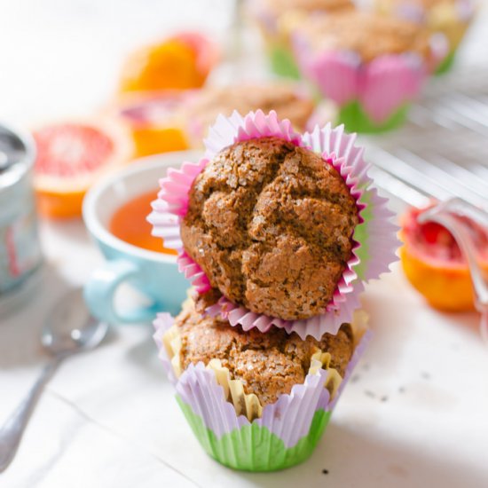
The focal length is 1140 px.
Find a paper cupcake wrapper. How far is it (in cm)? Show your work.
Location: (358, 189)
Edges: (185, 162), (379, 272)
Apparent size = sqrt((379 - 185)**2 + (272 - 162)**2) = 223 px
Actual size ~ 8.0 cm
Distance from the camera = focal length * actual size / apparent size = 1140 * 8.0 / 223 = 40.9 cm
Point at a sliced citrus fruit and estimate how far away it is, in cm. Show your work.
Location: (74, 162)
Edges: (37, 205), (112, 123)
Apparent size = sqrt((112 - 37)**2 + (205 - 123)**2) = 111 px
Actual size ~ 6.1 cm
Distance from the camera = focal length * actual size / apparent size = 1140 * 6.1 / 111 = 62.6 cm
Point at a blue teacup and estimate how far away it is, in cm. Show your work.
Location: (127, 255)
Edges: (130, 322), (132, 164)
Apparent size = sqrt((132 - 130)**2 + (322 - 164)**2) = 158 px
Actual size ~ 7.0 cm
Distance from the camera = focal length * actual size / apparent size = 1140 * 7.0 / 158 = 50.5 cm
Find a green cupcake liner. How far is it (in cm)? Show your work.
Location: (255, 443)
Edges: (198, 439), (313, 446)
Apparent size = sqrt((313 - 198)**2 + (446 - 439)**2) = 115 px
Actual size ~ 4.4 cm
Distance from the camera = focal length * actual size / apparent size = 1140 * 4.4 / 115 = 43.6 cm
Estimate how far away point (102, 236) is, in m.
0.511
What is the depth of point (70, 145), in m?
0.641
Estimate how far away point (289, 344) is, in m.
0.419
